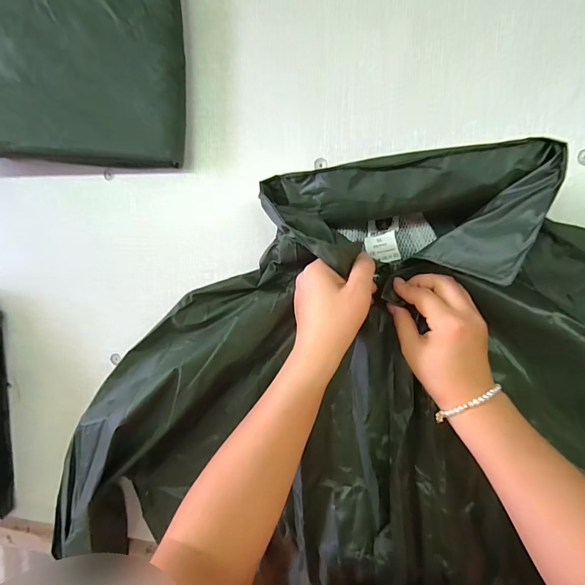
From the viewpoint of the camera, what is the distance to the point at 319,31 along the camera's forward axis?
14.95 inches

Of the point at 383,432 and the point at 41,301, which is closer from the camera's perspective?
the point at 383,432

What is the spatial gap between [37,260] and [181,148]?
0.239 m

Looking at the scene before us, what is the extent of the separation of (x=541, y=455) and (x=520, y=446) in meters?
0.016

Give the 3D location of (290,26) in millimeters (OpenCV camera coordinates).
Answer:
(-3, -271, 384)

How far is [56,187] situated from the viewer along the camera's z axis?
1.405 ft

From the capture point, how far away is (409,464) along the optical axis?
36.5cm

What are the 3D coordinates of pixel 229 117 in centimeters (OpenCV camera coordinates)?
(-6.9, -18.6, 39.5)

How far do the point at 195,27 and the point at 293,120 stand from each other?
0.474ft

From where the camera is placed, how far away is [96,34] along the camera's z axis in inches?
14.75

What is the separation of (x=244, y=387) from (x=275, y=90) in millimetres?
321

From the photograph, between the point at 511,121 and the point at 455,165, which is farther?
the point at 511,121

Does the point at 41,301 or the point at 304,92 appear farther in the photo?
the point at 41,301

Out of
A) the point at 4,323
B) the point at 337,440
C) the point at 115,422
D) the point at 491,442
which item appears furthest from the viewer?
the point at 4,323

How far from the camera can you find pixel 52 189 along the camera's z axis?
42.9 cm

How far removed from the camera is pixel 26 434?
0.473 metres

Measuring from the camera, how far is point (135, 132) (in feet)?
1.253

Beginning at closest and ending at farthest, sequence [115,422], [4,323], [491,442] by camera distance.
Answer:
[491,442]
[115,422]
[4,323]

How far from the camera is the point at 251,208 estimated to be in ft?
1.291

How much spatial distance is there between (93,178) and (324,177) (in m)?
0.276

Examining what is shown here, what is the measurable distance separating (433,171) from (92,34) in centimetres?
36.7

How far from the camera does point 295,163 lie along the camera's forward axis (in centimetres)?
38.8

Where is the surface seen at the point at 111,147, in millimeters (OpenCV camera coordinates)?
(-195, -153, 388)
